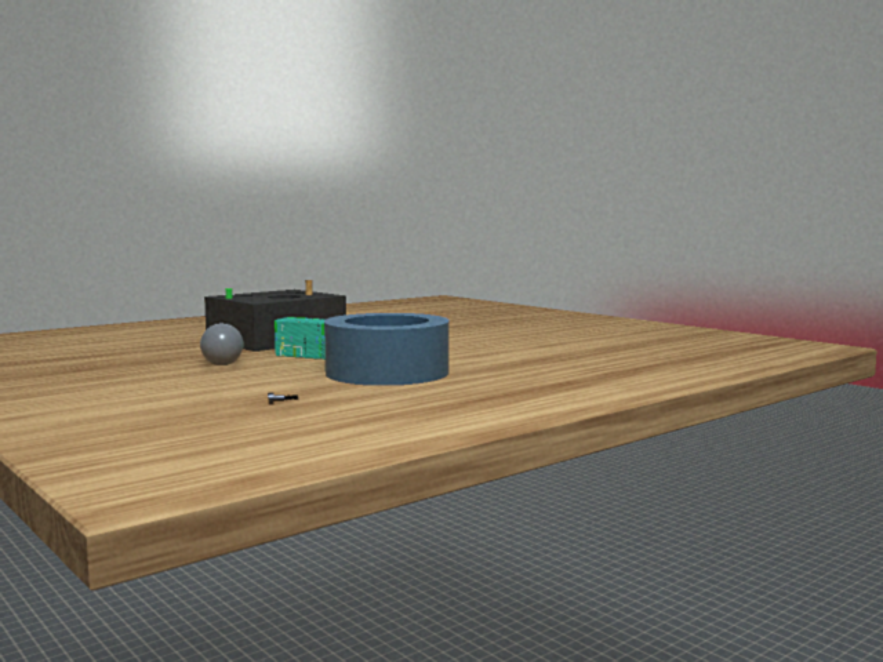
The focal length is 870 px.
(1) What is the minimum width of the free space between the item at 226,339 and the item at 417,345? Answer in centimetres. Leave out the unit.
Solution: 8.7
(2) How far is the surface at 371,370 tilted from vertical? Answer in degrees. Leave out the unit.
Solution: 0
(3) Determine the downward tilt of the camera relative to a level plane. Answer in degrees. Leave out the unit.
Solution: 8
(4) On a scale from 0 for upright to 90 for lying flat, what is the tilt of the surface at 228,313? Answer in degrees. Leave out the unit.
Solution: 0
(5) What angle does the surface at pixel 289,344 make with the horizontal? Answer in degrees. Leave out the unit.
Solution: 90
